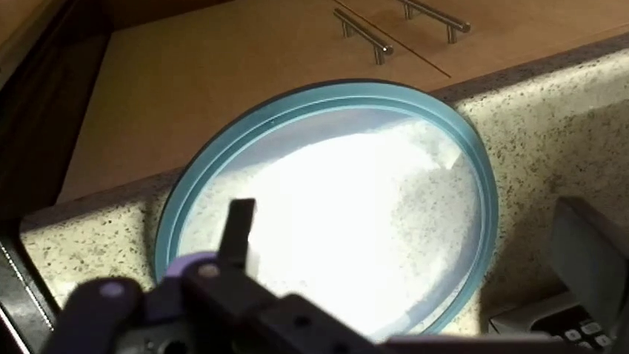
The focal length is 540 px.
Measure the straight-line distance from the surface at (x=413, y=77) to the surface at (x=428, y=139). (Unit: meters) Number only.
Answer: 0.168
Distance of the surface at (x=139, y=89) from the lens in meters? Number only.
Answer: 0.762
Of the surface at (x=428, y=139) and the surface at (x=406, y=35), which is a longer way from the camera?
Answer: surface at (x=406, y=35)
Is the surface at (x=413, y=77) in front of the surface at (x=528, y=221), as seen from the camera? Answer yes or no.
Answer: no
dist the surface at (x=98, y=271) to the surface at (x=67, y=151) in meters? Number only.
Answer: 0.222
